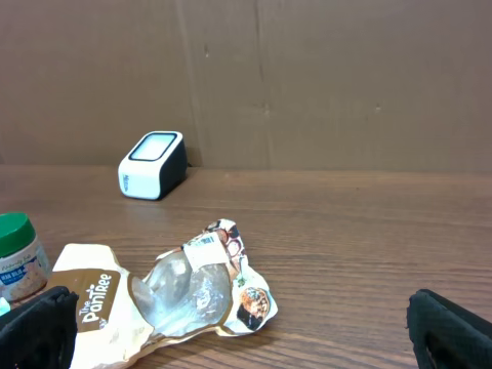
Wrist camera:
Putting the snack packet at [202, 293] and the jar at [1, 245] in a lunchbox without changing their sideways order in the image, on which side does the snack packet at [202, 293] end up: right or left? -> right
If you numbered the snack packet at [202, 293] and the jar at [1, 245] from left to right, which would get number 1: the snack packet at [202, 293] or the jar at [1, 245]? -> the jar
